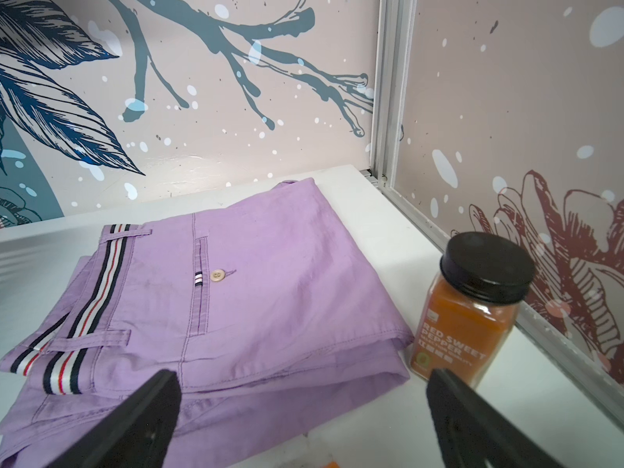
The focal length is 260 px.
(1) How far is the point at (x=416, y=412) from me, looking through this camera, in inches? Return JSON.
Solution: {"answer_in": 7.7}
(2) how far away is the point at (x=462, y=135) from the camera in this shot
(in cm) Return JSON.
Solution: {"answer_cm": 36.4}
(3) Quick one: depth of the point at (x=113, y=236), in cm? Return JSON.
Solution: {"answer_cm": 30.1}
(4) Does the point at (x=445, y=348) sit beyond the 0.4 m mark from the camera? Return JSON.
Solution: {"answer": false}
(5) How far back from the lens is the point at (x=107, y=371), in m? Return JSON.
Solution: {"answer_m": 0.174}
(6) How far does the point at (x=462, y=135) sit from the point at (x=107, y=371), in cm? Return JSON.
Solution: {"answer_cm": 44.6}
